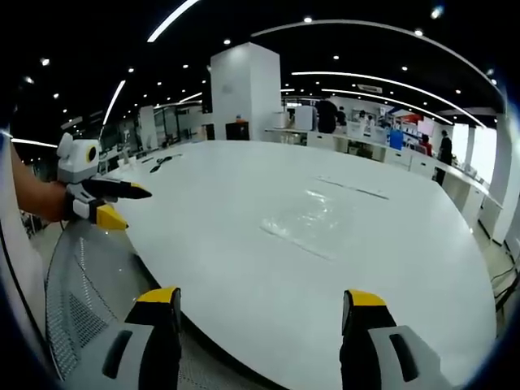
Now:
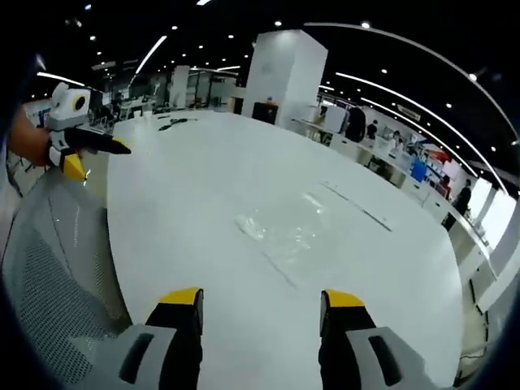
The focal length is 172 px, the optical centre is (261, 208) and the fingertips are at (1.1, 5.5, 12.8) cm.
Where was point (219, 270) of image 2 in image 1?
[265, 267]
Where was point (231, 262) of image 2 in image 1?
[272, 259]
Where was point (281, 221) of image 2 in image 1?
[296, 217]
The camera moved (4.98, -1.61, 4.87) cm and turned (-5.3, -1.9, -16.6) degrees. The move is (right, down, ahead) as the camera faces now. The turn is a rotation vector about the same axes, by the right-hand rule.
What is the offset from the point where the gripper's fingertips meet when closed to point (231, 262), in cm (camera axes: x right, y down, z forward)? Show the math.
Same point in image 1: (272, 259)
Lens distortion: small
With the camera's turn undone = (272, 259) rotated by (5.3, 1.9, 16.6) degrees = (265, 244)
Disparity in x = 265 − 231 = 34 px
Pixels from centre = 265 − 261 = 4 px
Depth = (focal length × move right − pixels from centre × move ahead) / disparity = (172 × 4.98 − 4 × 4.87) / 34 = (856.56 − 19.48) / 34 = 837.08 / 34 = 24.6 cm
Right of the camera ≈ -4.5 cm
Down from the camera ≈ 8.1 cm
Offset = (right, down, depth) − fingertips = (-4.5, 8.1, 24.6) − (1.1, 5.5, 12.8) = (-5.6, 2.6, 11.8) cm
If I closed now, would that point be between the fingertips? no
